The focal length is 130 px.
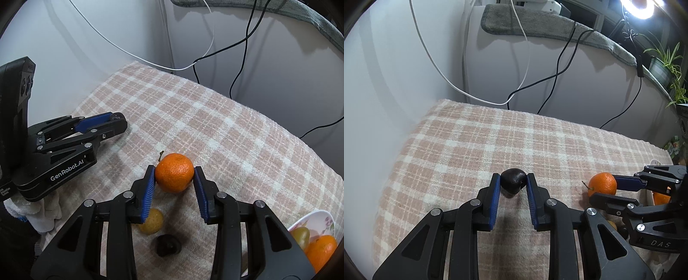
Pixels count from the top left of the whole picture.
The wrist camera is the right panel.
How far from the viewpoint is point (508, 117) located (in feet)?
0.657

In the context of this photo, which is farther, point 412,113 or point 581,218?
point 412,113

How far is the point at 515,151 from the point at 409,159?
140 millimetres

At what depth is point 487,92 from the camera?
358 millimetres

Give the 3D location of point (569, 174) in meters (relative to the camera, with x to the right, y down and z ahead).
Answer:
(0.071, 0.040, 0.153)

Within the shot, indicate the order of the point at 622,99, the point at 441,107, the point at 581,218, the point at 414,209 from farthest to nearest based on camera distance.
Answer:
1. the point at 622,99
2. the point at 441,107
3. the point at 414,209
4. the point at 581,218

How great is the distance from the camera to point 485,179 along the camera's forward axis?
0.135 m

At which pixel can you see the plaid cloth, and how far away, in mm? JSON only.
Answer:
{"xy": [494, 138], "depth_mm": 173}

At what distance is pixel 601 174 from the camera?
123 millimetres

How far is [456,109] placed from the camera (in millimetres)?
196

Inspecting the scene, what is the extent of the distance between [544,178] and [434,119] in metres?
0.177

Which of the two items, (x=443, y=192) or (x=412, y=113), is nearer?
(x=443, y=192)

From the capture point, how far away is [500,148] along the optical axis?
16.3 cm

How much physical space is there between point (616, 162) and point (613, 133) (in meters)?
0.087

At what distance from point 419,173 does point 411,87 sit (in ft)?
0.396

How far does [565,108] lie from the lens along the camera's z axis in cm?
38.0

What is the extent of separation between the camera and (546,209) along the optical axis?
0.074 m

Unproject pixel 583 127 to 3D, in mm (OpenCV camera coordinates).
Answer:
(128, -28, 217)

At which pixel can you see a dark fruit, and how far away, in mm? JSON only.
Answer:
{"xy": [513, 181], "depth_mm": 113}
